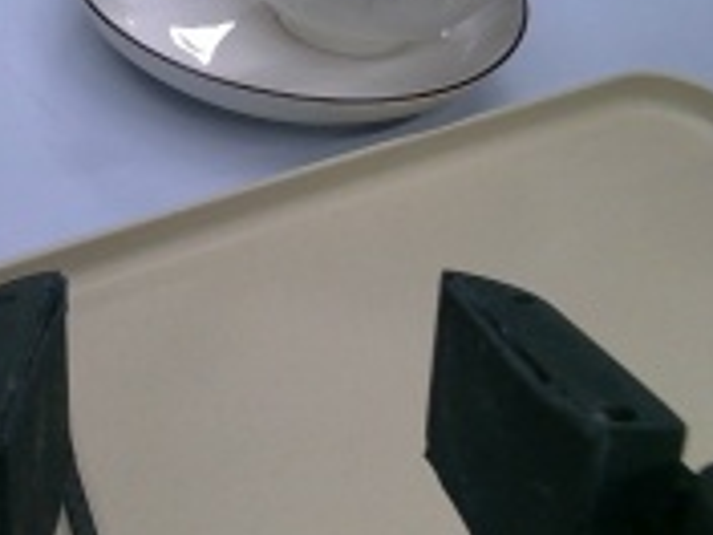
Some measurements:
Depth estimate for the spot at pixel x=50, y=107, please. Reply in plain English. From where the picture was taken, the spot at pixel x=50, y=107 is about 307 mm away.
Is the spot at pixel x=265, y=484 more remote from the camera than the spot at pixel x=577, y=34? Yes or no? no
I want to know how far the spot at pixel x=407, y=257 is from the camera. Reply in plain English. The spot at pixel x=407, y=257 appears at a camera distance of 292 mm.
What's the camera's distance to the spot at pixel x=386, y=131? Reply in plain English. From where the picture was taken, the spot at pixel x=386, y=131 is about 339 mm away.
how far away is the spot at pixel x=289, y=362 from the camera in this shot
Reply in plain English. The camera depth at the spot at pixel x=289, y=362 is 251 mm.
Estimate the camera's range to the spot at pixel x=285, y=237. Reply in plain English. The distance from the camera to the spot at pixel x=285, y=237 is 284 mm.
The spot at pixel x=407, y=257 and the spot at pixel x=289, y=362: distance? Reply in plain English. Measured point to point, the spot at pixel x=407, y=257 and the spot at pixel x=289, y=362 are 61 mm apart.
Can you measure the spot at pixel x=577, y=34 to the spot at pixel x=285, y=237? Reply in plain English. The direct distance between the spot at pixel x=577, y=34 and the spot at pixel x=285, y=237 works out to 201 mm.
